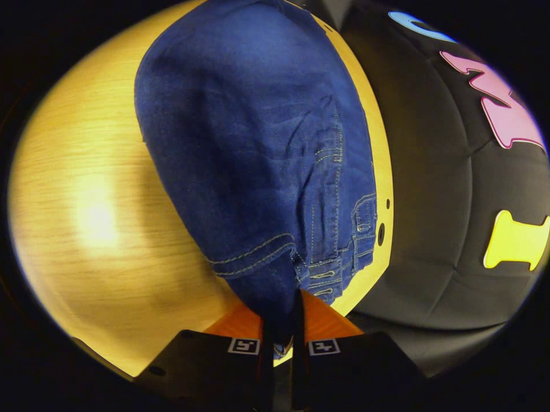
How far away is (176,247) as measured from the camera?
9.5cm

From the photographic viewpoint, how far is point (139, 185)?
81 millimetres

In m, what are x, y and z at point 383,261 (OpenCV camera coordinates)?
(0.288, 0.165, 0.403)

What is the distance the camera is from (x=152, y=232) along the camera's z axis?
0.086 meters

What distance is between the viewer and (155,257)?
8.6 cm

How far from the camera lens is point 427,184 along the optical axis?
35.1cm

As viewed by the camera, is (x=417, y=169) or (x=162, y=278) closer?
(x=162, y=278)

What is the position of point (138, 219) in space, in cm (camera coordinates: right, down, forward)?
(-7.6, 0.8, 8.1)

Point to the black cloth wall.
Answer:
[444, 189]

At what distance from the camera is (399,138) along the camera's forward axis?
0.397 metres

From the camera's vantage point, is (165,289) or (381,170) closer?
(165,289)

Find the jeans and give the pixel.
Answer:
[256, 160]

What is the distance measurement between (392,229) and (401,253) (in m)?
0.090

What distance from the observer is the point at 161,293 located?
84 millimetres

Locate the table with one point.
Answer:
[95,217]

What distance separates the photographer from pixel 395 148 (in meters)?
0.420

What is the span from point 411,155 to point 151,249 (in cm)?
56.2

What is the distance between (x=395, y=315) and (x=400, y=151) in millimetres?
585

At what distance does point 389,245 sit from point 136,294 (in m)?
0.562

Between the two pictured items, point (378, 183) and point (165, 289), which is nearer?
point (165, 289)
